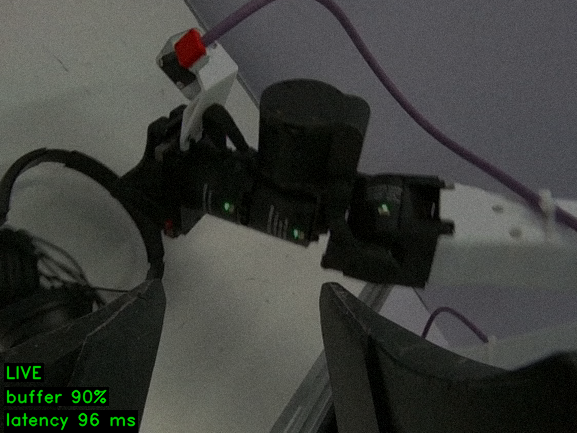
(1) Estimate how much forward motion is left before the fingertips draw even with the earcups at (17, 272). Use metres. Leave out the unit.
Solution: 0.085
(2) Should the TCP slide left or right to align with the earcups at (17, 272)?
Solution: left
